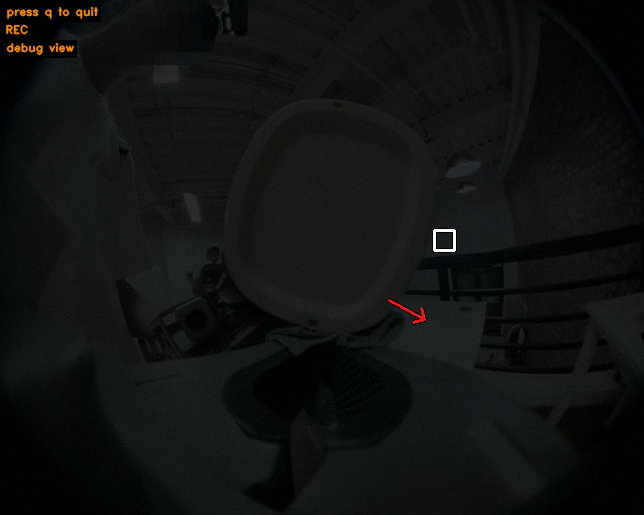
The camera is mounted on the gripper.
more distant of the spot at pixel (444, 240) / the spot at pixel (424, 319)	spot at pixel (444, 240)
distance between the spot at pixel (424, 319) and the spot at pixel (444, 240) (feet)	18.4
